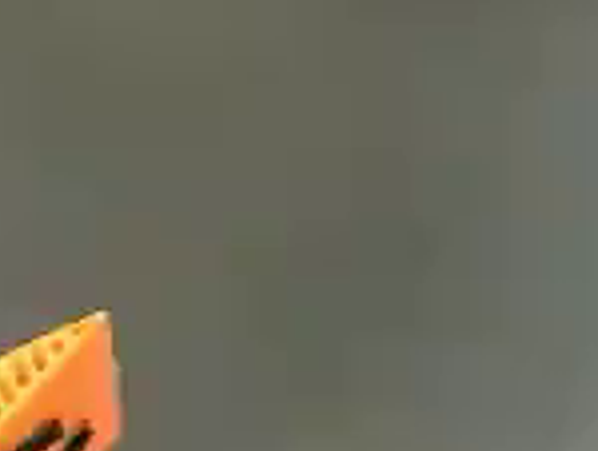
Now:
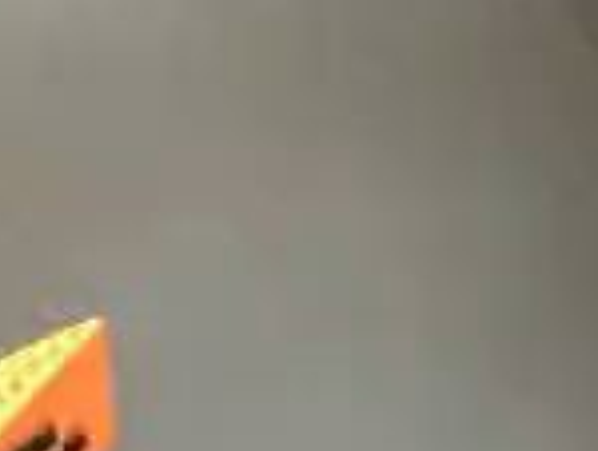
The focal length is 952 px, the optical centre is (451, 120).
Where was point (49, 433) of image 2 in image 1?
on the gripper
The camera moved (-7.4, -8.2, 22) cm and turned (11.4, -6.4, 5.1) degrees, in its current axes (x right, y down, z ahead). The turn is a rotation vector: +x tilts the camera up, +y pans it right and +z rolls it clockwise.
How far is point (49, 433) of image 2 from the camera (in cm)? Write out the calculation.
Match in image 1: it moves with the camera, so can't triangulate
Depth: about 16.3 cm
